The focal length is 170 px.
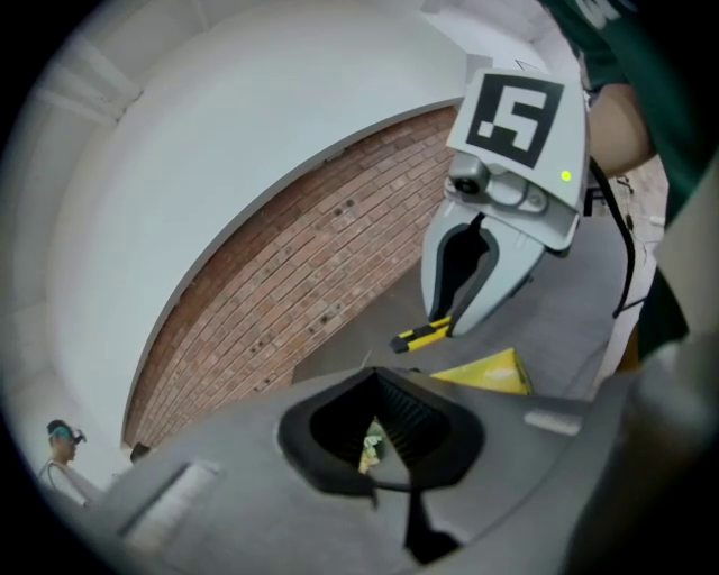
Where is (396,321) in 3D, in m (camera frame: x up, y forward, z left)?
(-0.132, 0.594, -0.114)

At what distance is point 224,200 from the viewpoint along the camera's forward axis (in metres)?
0.50

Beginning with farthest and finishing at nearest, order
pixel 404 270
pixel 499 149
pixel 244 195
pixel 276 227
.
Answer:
pixel 404 270 → pixel 276 227 → pixel 244 195 → pixel 499 149

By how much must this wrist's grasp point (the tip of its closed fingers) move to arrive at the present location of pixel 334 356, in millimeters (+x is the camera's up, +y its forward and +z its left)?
(-246, 559, 133)

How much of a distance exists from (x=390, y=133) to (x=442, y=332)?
1.03m

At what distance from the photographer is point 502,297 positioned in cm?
10.3

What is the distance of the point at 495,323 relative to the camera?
32.9 centimetres

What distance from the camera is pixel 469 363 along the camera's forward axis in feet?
1.01

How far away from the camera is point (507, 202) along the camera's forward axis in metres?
0.08

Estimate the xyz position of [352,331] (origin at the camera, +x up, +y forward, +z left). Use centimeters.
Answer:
(-21.1, 74.1, 5.4)

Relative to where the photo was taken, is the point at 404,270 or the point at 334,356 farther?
the point at 404,270

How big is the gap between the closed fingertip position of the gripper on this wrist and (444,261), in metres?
0.11

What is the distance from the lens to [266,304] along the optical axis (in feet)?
2.45

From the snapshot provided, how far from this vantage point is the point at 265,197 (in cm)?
58.5

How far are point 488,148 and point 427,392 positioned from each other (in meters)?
0.14

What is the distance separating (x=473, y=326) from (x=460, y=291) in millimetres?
442

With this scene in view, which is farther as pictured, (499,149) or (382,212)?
(382,212)

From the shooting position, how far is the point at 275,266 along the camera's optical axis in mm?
727

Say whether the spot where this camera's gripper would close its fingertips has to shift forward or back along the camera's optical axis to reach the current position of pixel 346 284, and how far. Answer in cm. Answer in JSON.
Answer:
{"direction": "forward", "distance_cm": 71.0}

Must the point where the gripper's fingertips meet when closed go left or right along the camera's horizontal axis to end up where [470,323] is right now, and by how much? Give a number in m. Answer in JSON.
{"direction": "right", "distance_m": 0.077}

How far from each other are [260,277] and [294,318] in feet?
0.84

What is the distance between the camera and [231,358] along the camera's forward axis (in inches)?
29.46

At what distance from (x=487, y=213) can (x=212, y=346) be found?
116.4 cm

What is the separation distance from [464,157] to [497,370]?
12.86 inches

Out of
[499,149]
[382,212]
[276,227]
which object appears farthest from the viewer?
[382,212]

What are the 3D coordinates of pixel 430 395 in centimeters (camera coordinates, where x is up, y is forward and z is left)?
(-4.9, 6.4, -2.9)

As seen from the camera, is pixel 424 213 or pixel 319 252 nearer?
pixel 319 252
